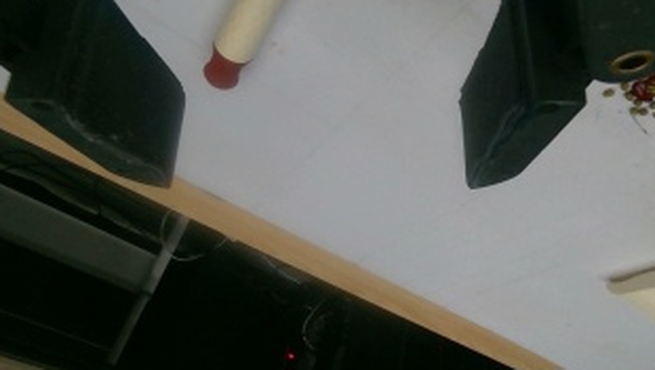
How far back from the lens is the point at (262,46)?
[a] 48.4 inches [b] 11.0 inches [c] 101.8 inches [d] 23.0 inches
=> b
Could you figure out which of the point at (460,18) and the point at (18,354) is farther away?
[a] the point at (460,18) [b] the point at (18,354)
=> b
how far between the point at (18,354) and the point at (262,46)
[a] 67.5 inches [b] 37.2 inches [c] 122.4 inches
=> b
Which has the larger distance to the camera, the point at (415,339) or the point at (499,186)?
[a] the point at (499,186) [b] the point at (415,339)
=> b
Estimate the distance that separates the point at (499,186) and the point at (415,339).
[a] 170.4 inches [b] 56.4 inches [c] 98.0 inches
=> b
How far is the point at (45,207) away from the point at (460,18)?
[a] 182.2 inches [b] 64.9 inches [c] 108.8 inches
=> b
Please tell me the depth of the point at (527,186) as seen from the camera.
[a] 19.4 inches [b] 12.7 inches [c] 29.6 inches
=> b
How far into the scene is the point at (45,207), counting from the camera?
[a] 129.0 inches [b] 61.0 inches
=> b
